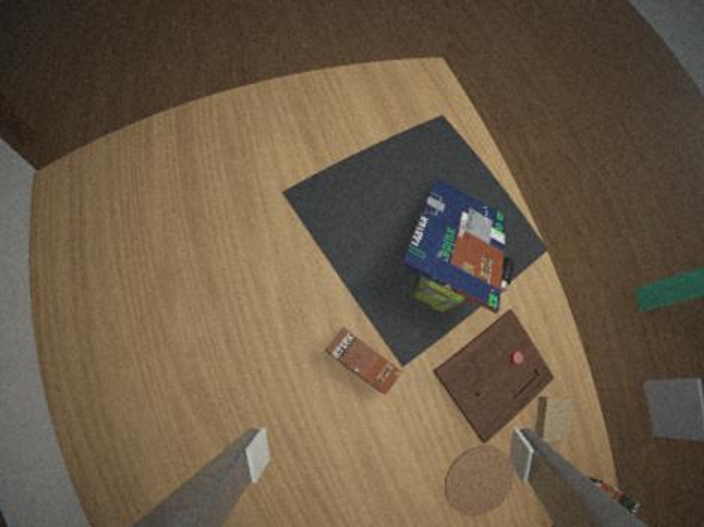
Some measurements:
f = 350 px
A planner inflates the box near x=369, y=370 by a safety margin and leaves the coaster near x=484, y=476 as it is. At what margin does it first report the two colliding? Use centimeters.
around 13.7 cm
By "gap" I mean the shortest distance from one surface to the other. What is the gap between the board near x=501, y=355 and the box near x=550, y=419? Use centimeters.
around 0.8 cm
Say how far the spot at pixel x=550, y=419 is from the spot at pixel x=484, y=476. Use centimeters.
around 12.1 cm
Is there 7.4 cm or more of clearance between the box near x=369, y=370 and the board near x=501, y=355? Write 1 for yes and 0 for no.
0
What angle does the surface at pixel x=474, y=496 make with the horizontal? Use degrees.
around 0 degrees
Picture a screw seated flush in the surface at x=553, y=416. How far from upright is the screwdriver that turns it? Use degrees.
around 2 degrees
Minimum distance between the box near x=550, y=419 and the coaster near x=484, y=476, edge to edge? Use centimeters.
around 4.6 cm
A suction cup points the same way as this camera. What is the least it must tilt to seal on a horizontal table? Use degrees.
around 17 degrees
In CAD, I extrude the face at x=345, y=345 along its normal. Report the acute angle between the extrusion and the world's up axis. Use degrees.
around 0 degrees
